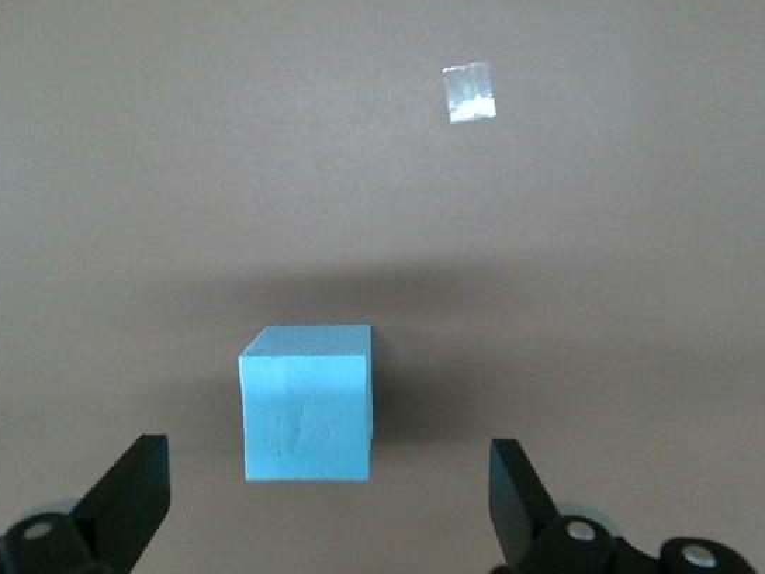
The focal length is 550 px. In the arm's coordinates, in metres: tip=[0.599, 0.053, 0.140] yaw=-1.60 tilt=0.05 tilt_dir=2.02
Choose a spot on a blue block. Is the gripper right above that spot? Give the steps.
Blue block: at (303, 373)
Spot straight below the gripper: (351, 357)
Error right in the picture ≈ -0.023 m
Error up in the picture ≈ -0.007 m
Picture right, in the arm's axes = (cos(yaw), sin(yaw)) = (cos(-1.60), sin(-1.60)) = (-0.029, -1.000)
Picture up, in the arm's axes = (-sin(yaw), cos(yaw)) = (1.000, -0.029)
Move = error right · picture right + error up · picture up = -0.023 · (-0.029, -1.000) + (-0.007) · (1.000, -0.029) = (-0.006, 0.023) m
Goal = tip + move = (0.599, 0.053) + (-0.006, 0.023) = (0.593, 0.076) m
Length of the move = √((-0.006)² + 0.023²) = 0.024 m
Lined up (within 0.02 m)? 0.024 ≥ 0.02, so no
